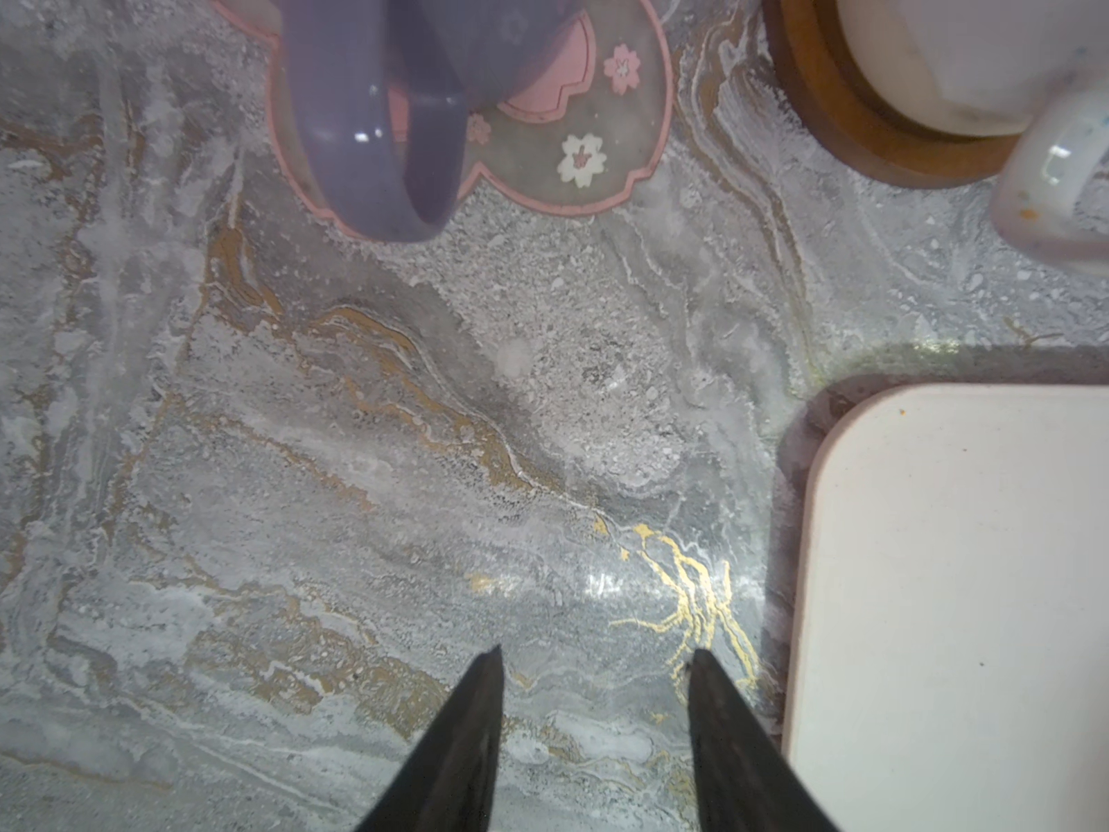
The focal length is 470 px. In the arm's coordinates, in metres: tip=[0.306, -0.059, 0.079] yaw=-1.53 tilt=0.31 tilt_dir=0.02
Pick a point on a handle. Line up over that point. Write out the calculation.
Handle: pixel (1060, 160)
Where the gripper would land: (589, 531)
Gap right in the picture ≈ 0.095 m
Gap up in the picture ≈ 0.096 m
Picture right, in the arm's axes = (cos(yaw), sin(yaw)) = (cos(-1.53), sin(-1.53)) = (0.041, -0.999)
Picture up, in the arm's axes = (-sin(yaw), cos(yaw)) = (0.999, 0.041)
Move = gap right · picture right + gap up · picture up = 0.095 · (0.041, -0.999) + 0.096 · (0.999, 0.041) = (0.100, -0.091) m
New position = tip + move = (0.306, -0.059) + (0.100, -0.091) = (0.406, -0.150) m
Distance to move = √(0.100² + (-0.091)²) = 0.135 m
Lined up before moving (within 0.02 m)? 0.135 ≥ 0.02, so no
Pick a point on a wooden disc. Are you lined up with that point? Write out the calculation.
Wooden disc: pixel (871, 136)
Where the gripper would land: (589, 531)
Gap right in the picture ≈ 0.081 m
Gap up in the picture ≈ 0.116 m
Picture right, in the arm's axes = (cos(yaw), sin(yaw)) = (cos(-1.53), sin(-1.53)) = (0.041, -0.999)
Picture up, in the arm's axes = (-sin(yaw), cos(yaw)) = (0.999, 0.041)
Move = gap right · picture right + gap up · picture up = 0.081 · (0.041, -0.999) + 0.116 · (0.999, 0.041) = (0.119, -0.076) m
New position = tip + move = (0.306, -0.059) + (0.119, -0.076) = (0.425, -0.135) m
Distance to move = √(0.119² + (-0.076)²) = 0.141 m
Lined up (within 0.02 m)? 0.141 ≥ 0.02, so no
